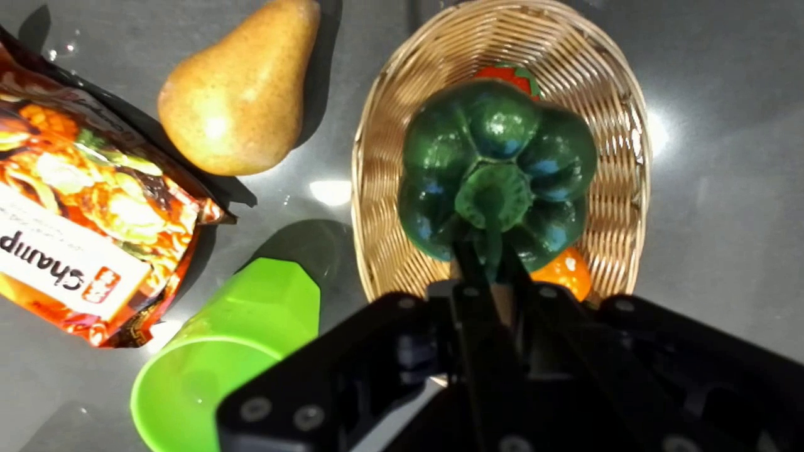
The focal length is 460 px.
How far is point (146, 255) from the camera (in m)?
0.278
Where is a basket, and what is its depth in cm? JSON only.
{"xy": [531, 33], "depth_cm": 23.2}
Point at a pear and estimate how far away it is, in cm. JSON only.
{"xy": [230, 107], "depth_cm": 21.9}
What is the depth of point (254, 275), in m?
0.282
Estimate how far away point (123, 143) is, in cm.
25.4
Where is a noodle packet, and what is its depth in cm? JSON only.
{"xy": [104, 206], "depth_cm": 26.5}
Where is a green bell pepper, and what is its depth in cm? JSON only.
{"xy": [500, 152], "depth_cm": 17.4}
